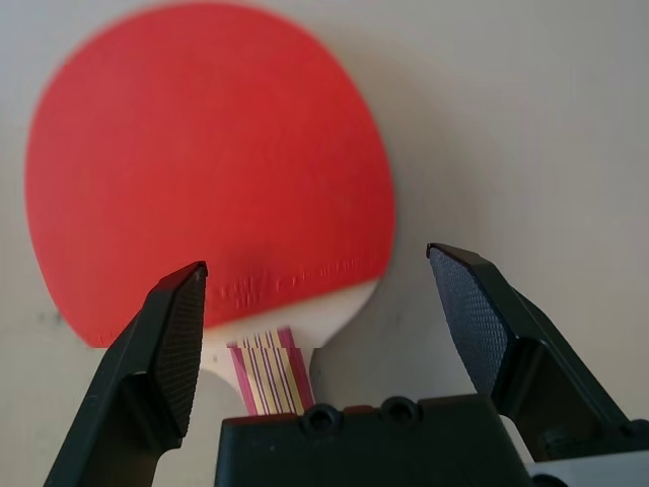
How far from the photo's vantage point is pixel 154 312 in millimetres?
94

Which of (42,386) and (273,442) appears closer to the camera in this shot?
(273,442)

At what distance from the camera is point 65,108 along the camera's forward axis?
16.7 centimetres

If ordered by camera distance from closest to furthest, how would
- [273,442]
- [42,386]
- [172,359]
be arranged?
[273,442] < [172,359] < [42,386]

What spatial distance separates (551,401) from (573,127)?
0.535 ft

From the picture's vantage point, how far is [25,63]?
17.5 centimetres

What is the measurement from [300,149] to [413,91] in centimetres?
6.2

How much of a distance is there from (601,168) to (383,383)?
0.481 ft

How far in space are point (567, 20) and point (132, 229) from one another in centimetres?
23.0

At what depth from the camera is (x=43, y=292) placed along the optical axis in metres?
0.168

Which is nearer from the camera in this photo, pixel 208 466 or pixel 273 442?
pixel 273 442

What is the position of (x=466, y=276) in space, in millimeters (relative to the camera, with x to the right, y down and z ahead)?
(39, 9, 105)

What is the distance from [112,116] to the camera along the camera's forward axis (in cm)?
16.9

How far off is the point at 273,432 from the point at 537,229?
0.169m

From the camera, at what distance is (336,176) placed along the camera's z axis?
0.570ft

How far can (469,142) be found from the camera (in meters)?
0.187

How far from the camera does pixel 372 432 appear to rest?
2.39 inches

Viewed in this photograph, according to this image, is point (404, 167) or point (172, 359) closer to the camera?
point (172, 359)

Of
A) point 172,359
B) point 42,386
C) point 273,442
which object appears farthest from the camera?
point 42,386

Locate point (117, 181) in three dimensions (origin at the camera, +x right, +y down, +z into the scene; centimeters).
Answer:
(-8.5, -2.6, 16.7)

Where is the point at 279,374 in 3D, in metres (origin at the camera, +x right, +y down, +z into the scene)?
(-0.016, 0.055, 0.169)

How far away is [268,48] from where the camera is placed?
0.569ft

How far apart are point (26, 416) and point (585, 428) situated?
195mm
